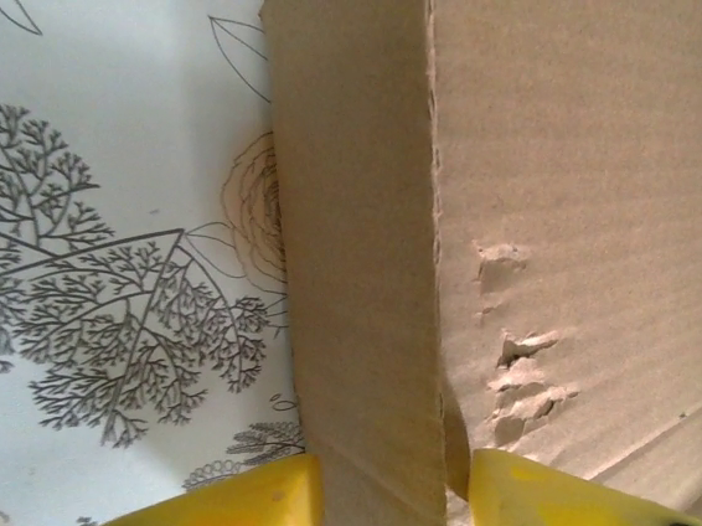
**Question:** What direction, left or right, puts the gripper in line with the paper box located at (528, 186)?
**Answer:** right

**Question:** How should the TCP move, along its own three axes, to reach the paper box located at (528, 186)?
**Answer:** 29 millimetres to the right, 47 millimetres up, 39 millimetres forward

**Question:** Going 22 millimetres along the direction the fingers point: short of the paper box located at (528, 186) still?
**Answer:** yes

